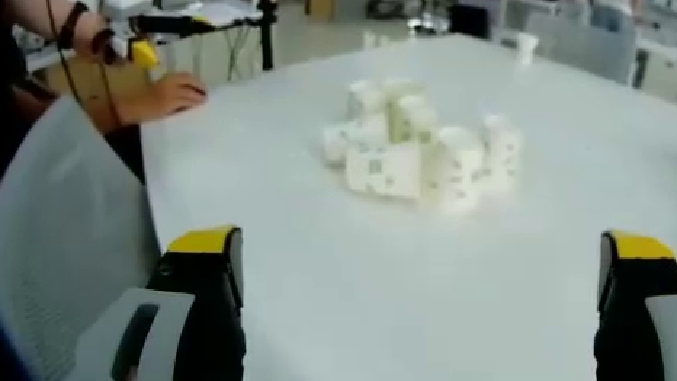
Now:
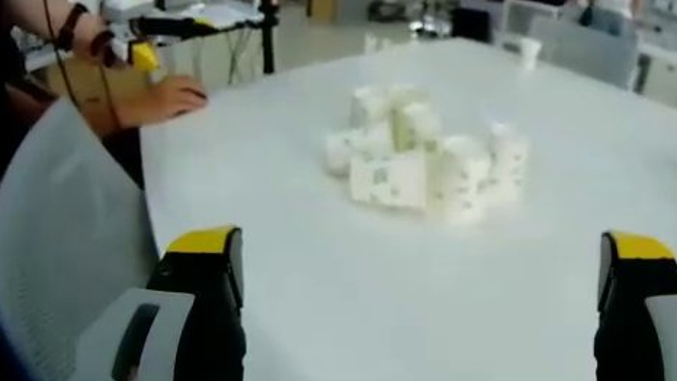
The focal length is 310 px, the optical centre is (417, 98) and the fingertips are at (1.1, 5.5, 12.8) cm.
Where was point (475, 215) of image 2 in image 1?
[469, 205]
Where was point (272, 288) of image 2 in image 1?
[270, 286]
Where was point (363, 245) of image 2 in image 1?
[359, 233]
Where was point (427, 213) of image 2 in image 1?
[421, 201]
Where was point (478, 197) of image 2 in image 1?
[472, 186]
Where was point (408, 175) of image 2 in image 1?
[403, 166]
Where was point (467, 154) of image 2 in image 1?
[460, 144]
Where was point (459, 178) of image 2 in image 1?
[453, 167]
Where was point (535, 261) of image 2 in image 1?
[529, 250]
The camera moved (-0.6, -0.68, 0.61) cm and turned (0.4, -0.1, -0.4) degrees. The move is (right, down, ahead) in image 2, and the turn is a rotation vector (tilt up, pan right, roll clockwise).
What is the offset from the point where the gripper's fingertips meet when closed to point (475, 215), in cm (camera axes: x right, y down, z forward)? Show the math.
Match in image 1: (469, 205)
Lens distortion: small
With the camera's turn undone = (469, 205) rotated by (-0.4, 0.1, 0.4) degrees = (469, 208)
Shift in y = 208 - 215 = -7 px, too small to triangulate
Depth by eye ≈ 33.9 cm
Right of the camera ≈ 6.7 cm
Down from the camera ≈ 13.7 cm
From the fingertips = (right, down, depth) - fingertips = (6.7, 13.7, 33.9) - (1.1, 5.5, 12.8) = (5.6, 8.2, 21.1) cm
Would the fingertips close on that exact spot? no
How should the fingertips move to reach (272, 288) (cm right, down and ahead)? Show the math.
Match in image 1: (270, 286)
Lens distortion: too large to triangulate
Depth by eye ≈ 22.0 cm
Right of the camera ≈ -13.3 cm
Down from the camera ≈ 17.3 cm
From the fingertips = (right, down, depth) - fingertips = (-13.3, 17.3, 22.0) - (1.1, 5.5, 12.8) = (-14.4, 11.8, 9.2) cm
Would the fingertips close on that exact spot? no
